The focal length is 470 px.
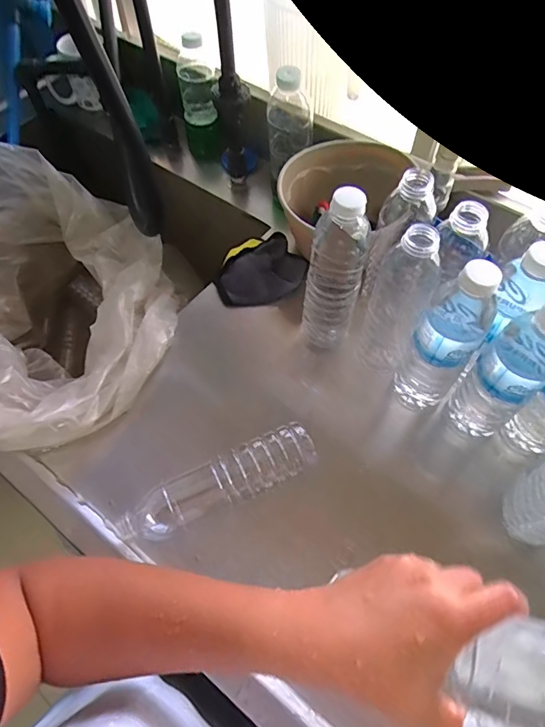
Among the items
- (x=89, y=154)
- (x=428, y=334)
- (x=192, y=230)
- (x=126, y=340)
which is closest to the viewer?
(x=428, y=334)

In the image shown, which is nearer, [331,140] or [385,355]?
[385,355]

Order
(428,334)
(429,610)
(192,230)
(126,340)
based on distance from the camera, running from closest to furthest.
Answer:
1. (429,610)
2. (428,334)
3. (126,340)
4. (192,230)

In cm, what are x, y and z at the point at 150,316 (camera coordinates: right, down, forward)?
(-15.7, -6.1, 60.3)

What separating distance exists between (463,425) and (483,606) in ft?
0.969

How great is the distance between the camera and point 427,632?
0.271 metres

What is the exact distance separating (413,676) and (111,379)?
1.365 ft

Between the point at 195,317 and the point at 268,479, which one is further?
the point at 195,317

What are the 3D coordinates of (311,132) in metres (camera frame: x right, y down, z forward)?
(0.052, -0.307, 0.620)

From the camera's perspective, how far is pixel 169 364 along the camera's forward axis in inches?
23.62

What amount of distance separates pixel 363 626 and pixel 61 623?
188 mm

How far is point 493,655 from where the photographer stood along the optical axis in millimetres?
306

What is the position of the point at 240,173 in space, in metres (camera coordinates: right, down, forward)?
(-0.051, -0.305, 0.752)

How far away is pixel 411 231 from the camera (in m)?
0.425

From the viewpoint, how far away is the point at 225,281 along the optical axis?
2.090 feet

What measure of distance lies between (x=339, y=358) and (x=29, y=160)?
2.059 ft

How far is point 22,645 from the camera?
0.285m

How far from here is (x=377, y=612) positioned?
281 millimetres

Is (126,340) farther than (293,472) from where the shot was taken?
Yes

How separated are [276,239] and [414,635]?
0.527 meters

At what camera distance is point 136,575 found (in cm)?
31.0

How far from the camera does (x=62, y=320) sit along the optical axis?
1039 mm

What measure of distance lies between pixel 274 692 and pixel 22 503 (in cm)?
138.8
